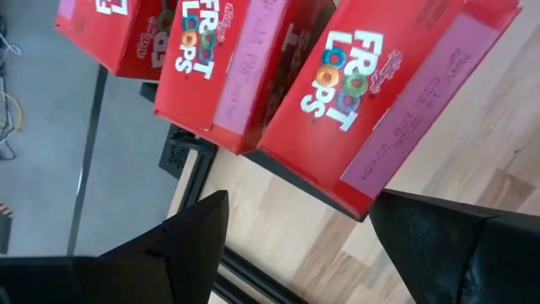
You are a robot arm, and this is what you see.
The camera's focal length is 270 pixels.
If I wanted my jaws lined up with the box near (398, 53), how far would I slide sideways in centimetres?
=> About 2.5cm right.
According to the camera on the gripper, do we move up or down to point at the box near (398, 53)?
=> Up, in its own frame.
